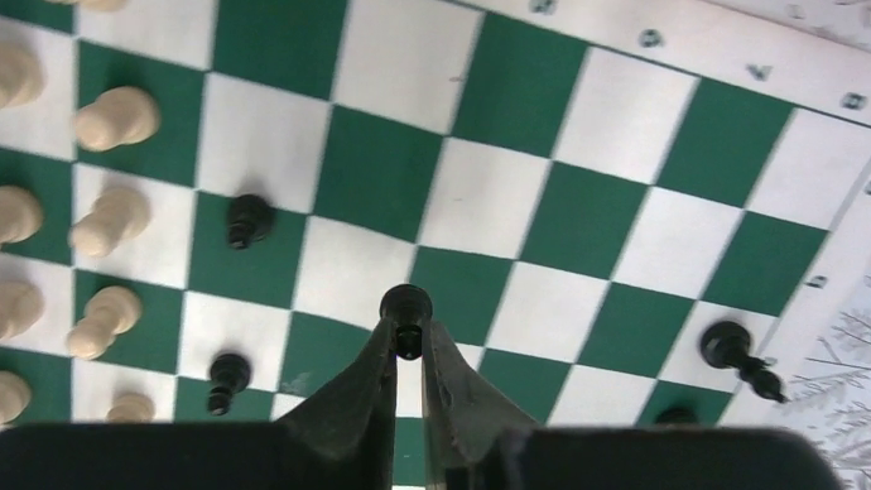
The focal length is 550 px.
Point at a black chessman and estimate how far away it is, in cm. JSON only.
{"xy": [726, 339], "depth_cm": 20.7}
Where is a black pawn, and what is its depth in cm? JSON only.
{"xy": [229, 371], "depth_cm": 19.5}
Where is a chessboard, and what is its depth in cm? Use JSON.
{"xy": [533, 138], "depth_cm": 17.5}
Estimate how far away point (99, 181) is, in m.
0.17
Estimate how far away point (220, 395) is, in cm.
18.6
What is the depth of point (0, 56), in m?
0.14
